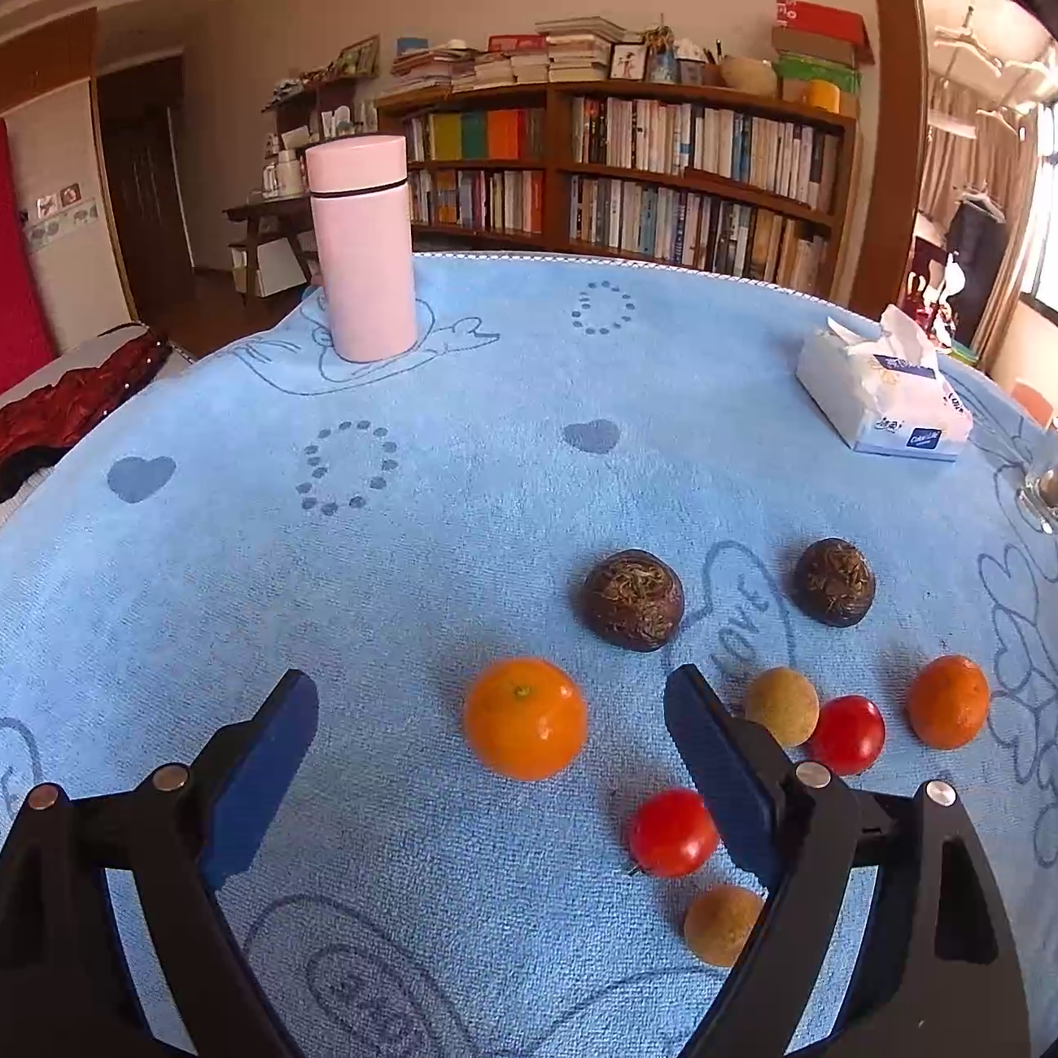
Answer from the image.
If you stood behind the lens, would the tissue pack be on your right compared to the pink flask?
Yes.
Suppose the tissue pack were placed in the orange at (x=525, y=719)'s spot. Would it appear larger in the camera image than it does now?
Yes.
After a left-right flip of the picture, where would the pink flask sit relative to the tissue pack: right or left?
Right.
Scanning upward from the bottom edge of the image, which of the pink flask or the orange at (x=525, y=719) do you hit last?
The pink flask.
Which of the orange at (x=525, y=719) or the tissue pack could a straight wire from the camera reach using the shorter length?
The orange.
